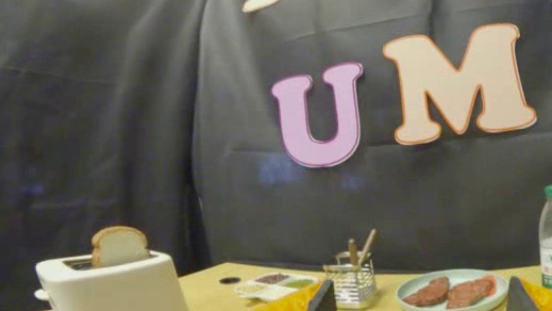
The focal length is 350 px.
> Of the two, the surface at <216, 257> and the surface at <530, 66>, which is closest to the camera?
The surface at <530, 66>
> Please compute the straight-line distance between the surface at <133, 144> and the surface at <516, 79>. Round it.
1.16 m
> Report the depth value at the surface at <516, 79>. Round it.
0.68 m
